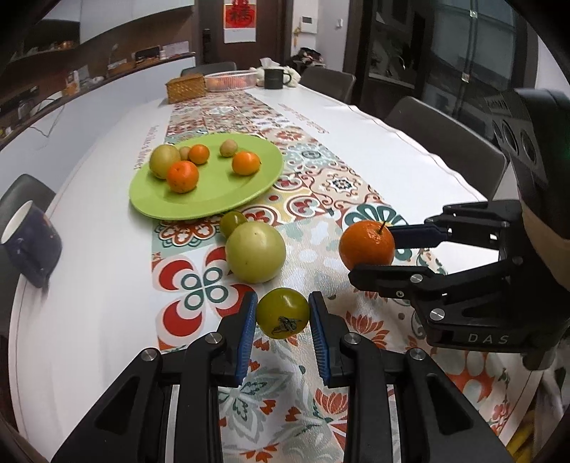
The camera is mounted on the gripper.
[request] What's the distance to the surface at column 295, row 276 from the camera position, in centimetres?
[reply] From the lens, the surface at column 295, row 276 is about 18.6 centimetres away.
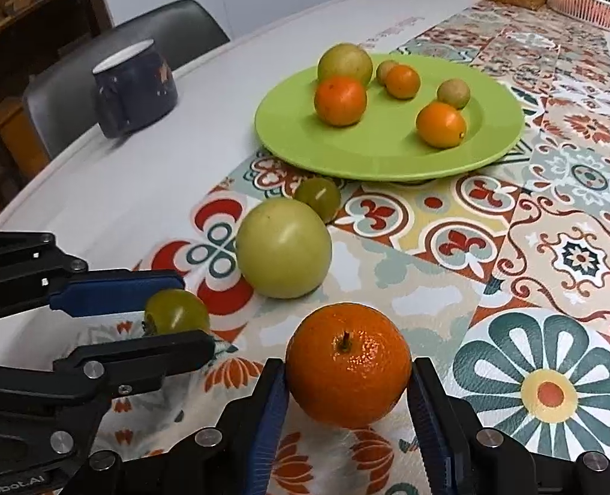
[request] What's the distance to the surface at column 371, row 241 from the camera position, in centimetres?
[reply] From the lens, the surface at column 371, row 241 is about 20.5 centimetres away.
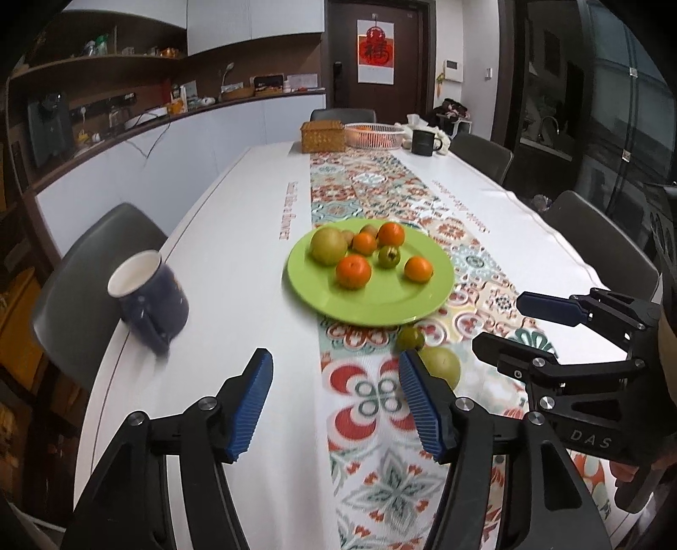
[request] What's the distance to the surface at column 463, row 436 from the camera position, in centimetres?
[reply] From the lens, the surface at column 463, row 436 is about 6.3 centimetres away.
